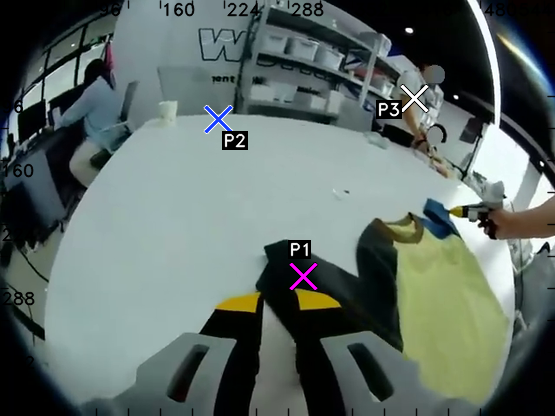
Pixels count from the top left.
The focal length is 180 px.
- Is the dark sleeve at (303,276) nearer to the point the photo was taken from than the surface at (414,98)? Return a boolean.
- True
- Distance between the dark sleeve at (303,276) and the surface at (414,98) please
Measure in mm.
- 1576 mm
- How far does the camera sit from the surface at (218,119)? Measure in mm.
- 610 mm
